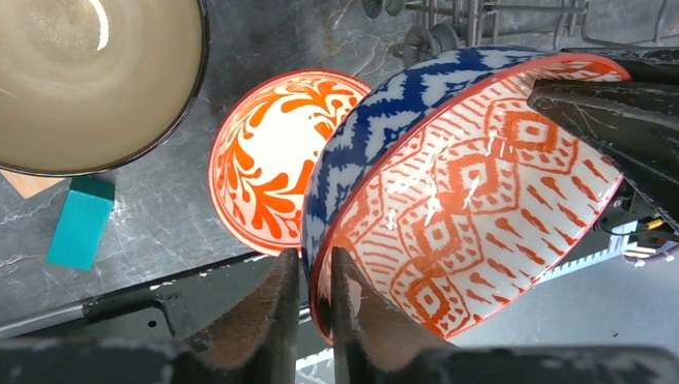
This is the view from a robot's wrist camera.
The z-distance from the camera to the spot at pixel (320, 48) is 290 mm.
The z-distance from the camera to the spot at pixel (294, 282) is 112 mm.
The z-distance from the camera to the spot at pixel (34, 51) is 220 mm.
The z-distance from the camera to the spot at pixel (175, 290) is 320 mm.
